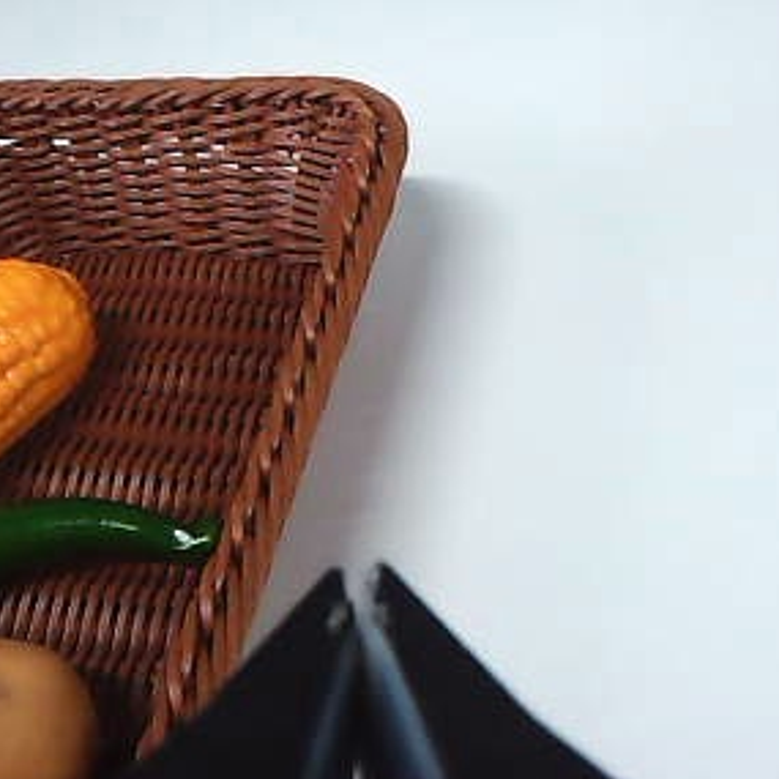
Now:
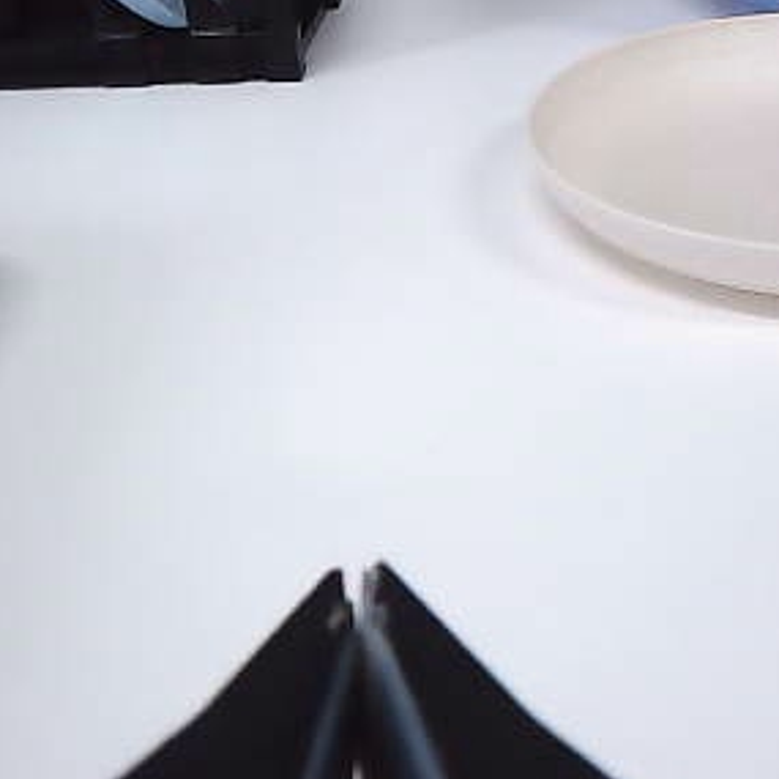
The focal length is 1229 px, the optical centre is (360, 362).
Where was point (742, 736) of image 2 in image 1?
out of view
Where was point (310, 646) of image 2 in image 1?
on the gripper
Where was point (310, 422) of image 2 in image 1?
out of view
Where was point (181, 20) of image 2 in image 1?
out of view
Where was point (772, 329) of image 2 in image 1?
out of view
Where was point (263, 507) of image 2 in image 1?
out of view
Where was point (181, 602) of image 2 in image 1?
[733, 649]
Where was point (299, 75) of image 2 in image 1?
out of view
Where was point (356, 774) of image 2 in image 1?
on the gripper
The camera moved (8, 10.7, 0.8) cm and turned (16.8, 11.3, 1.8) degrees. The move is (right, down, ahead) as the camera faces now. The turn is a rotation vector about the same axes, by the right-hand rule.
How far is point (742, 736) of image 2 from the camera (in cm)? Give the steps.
In image 1: out of view, so can't triangulate
Depth by eye: about 24.2 cm
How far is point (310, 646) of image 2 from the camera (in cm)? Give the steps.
In image 1: it moves with the camera, so can't triangulate
Depth by eye: about 10.7 cm
